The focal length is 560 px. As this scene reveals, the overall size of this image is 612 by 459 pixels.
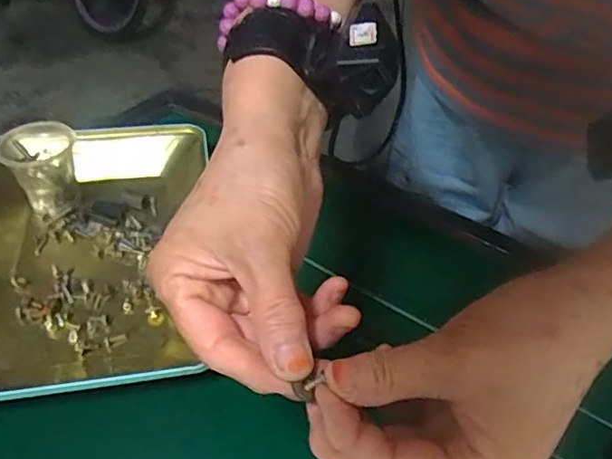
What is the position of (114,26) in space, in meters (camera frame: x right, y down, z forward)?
(-0.793, -0.839, 2.412)

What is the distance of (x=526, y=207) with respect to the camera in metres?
0.56

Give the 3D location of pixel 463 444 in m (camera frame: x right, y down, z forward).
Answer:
(0.063, 0.086, 0.217)

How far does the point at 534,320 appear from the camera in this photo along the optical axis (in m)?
0.21

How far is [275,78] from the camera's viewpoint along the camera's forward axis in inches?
11.31

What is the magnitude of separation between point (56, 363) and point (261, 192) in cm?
27.0

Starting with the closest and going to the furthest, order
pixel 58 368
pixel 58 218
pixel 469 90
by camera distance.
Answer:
1. pixel 58 368
2. pixel 469 90
3. pixel 58 218

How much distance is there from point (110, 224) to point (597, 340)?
17.18 inches

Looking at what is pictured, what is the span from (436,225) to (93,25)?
2.24 meters

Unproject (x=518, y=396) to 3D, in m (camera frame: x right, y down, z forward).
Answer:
(0.081, 0.064, 0.209)

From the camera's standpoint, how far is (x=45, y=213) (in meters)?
0.53

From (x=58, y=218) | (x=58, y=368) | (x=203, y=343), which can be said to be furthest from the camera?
(x=58, y=218)

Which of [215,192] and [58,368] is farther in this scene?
[58,368]

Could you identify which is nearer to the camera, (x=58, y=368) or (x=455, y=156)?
(x=58, y=368)

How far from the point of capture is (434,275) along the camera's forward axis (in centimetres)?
54.5

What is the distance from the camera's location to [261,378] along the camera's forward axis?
9.36 inches

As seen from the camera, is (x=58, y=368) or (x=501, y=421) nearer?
(x=501, y=421)

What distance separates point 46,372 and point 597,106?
45.9 centimetres

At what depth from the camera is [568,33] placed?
344 mm

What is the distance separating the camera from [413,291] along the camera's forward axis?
1.757 ft

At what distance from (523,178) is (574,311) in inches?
14.41

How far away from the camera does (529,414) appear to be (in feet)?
0.68

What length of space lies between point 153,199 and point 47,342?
6.57 inches
